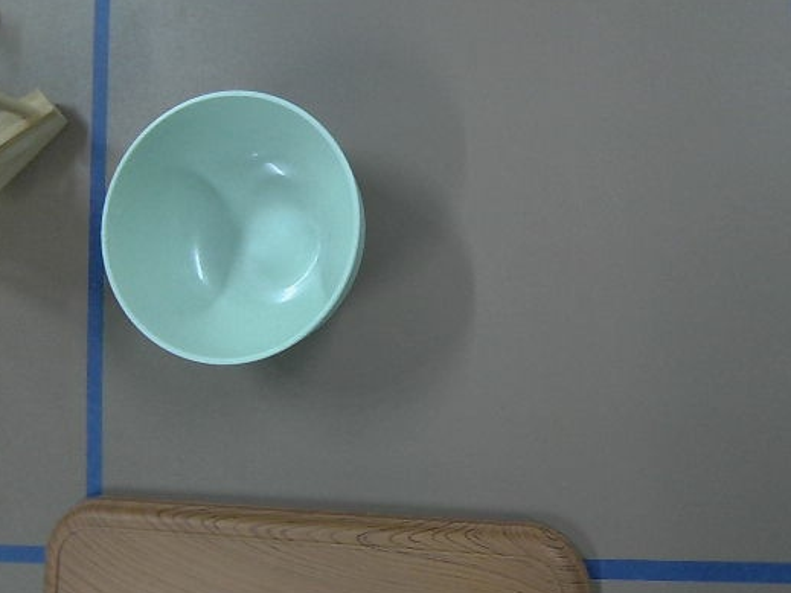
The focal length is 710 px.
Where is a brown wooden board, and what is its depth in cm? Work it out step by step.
Position in the image: (147, 575)
Endpoints: (46, 574), (586, 574)
Span in pixels = 586 - 46 = 540 px
Physical span: about 29.5 cm
Depth = focal length * physical span / span in pixels = 710 * 29.5 / 540 = 38.8 cm
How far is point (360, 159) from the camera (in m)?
0.395
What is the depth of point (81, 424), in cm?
40.6
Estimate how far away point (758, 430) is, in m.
0.353
